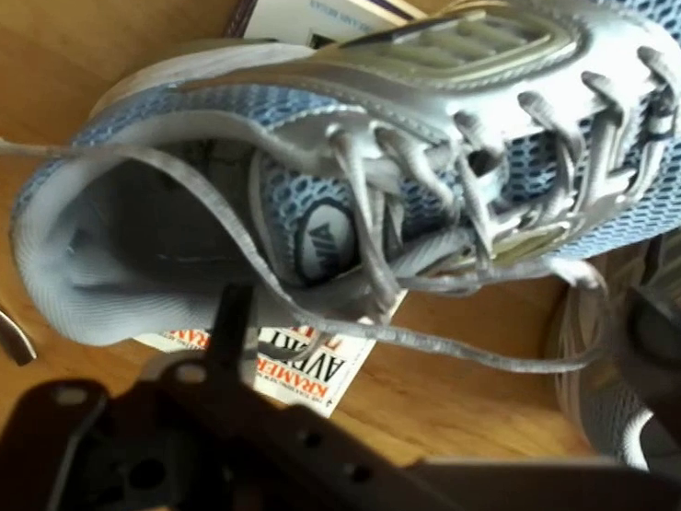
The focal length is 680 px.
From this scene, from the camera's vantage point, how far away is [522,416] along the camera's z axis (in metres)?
0.38

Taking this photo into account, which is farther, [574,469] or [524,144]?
[524,144]

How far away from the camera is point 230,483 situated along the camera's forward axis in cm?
9.7

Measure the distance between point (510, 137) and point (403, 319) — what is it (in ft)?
0.66

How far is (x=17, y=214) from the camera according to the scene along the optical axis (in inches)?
6.85

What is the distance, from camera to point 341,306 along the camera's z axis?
0.536 ft

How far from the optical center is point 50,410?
0.333 feet

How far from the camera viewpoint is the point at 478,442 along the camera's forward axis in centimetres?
38.9

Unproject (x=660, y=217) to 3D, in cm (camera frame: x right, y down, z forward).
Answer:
(9.7, -1.2, 21.1)

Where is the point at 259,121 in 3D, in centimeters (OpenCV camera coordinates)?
(-1.8, -3.1, 15.3)

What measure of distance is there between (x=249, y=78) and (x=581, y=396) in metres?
0.22

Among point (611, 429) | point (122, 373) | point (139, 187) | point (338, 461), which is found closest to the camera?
point (338, 461)

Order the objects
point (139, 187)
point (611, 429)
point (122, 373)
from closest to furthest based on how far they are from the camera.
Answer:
point (139, 187) < point (611, 429) < point (122, 373)

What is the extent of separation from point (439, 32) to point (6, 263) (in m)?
0.27

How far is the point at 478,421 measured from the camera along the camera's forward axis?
0.38 meters

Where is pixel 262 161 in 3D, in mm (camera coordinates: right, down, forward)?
(-18, -22, 156)

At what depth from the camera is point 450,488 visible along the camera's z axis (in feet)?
0.30

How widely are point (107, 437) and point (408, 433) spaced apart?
0.985 feet

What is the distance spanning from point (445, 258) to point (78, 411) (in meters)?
0.10

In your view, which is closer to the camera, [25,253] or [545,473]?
[545,473]

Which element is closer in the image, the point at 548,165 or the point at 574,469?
the point at 574,469

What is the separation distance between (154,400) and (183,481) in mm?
16

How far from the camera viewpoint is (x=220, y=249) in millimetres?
194
